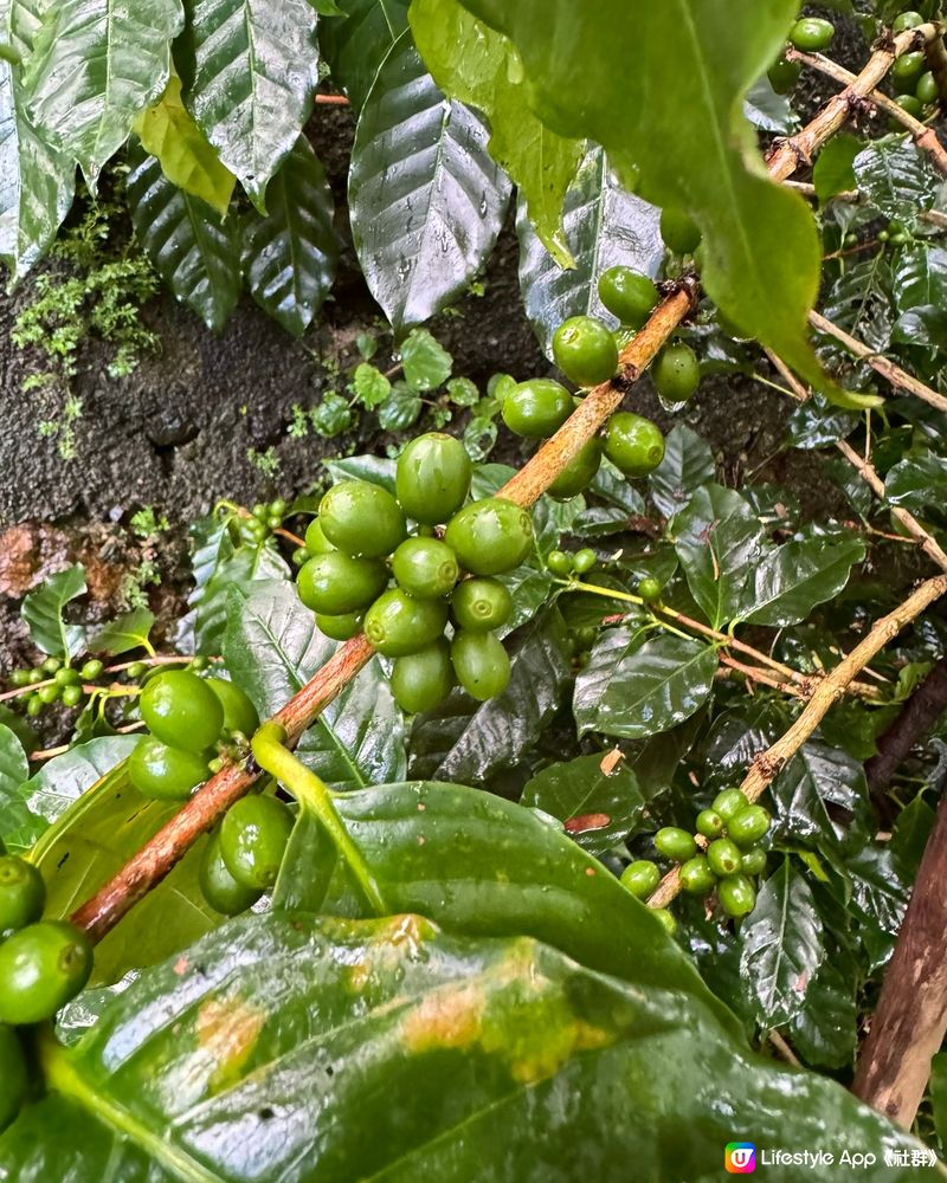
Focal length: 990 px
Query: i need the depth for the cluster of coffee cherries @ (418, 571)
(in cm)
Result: 17.6 centimetres.
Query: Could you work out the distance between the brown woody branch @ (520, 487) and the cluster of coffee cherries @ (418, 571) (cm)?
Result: Roughly 2.8 centimetres.
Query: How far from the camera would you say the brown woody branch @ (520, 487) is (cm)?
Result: About 18.8 centimetres from the camera.
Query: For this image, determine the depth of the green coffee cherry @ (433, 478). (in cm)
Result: Approximately 18.4 centimetres.
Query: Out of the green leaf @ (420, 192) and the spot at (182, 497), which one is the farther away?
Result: The farther one is the spot at (182, 497).
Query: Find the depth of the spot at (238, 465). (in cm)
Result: Maybe 45.5 centimetres.
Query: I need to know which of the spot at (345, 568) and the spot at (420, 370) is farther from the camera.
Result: That's the spot at (420, 370).
